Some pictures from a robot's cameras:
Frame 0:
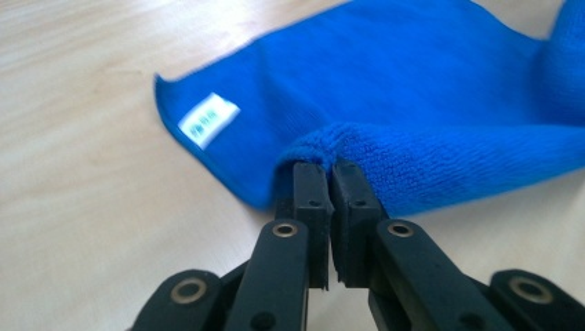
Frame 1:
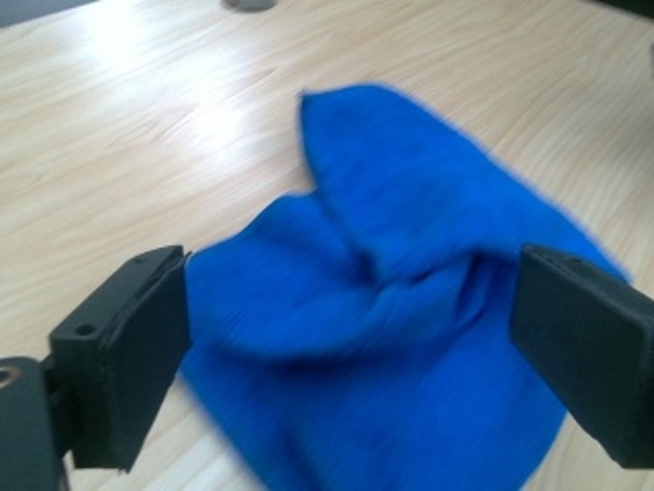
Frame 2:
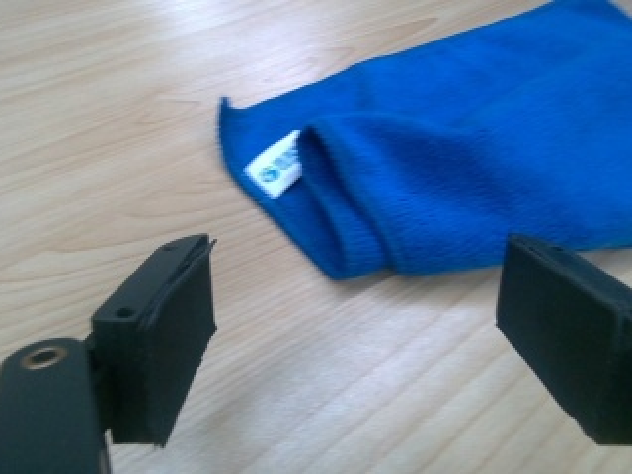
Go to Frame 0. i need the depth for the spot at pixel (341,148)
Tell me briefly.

10.9 cm from the camera.

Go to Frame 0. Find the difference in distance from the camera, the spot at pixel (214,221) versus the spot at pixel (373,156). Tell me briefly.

By about 4.0 cm.

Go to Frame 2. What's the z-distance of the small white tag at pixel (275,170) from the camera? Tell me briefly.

Estimated at 18.2 cm.

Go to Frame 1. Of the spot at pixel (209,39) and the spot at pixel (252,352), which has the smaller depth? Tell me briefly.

The spot at pixel (252,352), I think.

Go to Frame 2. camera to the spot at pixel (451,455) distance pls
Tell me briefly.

Roughly 12.4 cm.

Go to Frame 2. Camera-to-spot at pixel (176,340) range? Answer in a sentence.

I'd say 7.6 cm.

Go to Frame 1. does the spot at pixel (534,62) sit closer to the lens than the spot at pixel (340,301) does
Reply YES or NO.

NO

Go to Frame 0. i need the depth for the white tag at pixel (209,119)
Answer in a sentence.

The camera is 18.4 cm from the white tag at pixel (209,119).

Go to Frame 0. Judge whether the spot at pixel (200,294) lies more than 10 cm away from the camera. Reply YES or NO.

NO

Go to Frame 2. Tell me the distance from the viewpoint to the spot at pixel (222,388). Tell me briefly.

Depth: 13.1 cm.

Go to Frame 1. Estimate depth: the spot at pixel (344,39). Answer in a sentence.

I'd estimate 35.7 cm.

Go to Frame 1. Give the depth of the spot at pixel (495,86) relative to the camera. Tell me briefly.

32.6 cm or so.

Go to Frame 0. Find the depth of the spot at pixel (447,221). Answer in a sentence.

I'd say 16.2 cm.

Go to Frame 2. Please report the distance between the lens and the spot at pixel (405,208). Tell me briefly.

16.4 cm from the camera.

